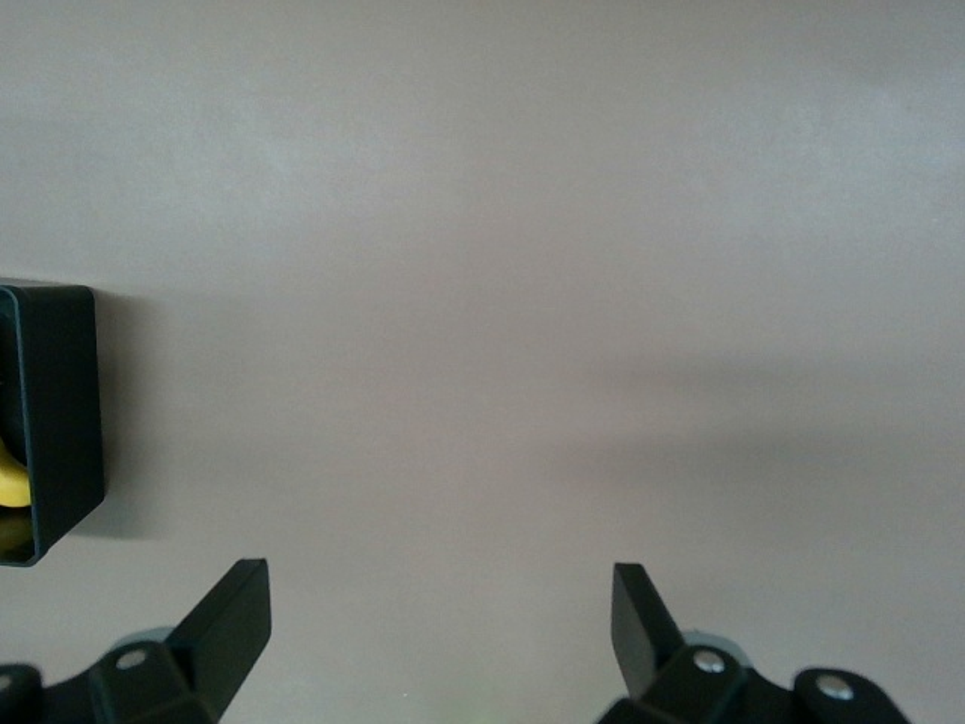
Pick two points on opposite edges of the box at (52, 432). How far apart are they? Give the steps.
Actual span ≈ 22.7 cm
Endpoints: (52, 284), (52, 546)
Span in the image = 546 - 284 = 262 px
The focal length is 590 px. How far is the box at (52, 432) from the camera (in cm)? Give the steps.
Distance = focal length × actual span / span in the image = 590 × 22.7 / 262 = 51.1 cm
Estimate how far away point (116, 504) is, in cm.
58.5
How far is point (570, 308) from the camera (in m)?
0.538
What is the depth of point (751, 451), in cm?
56.1
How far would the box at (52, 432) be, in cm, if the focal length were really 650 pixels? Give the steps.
Distance = focal length × actual span / span in the image = 650 × 22.7 / 262 = 56.3 cm
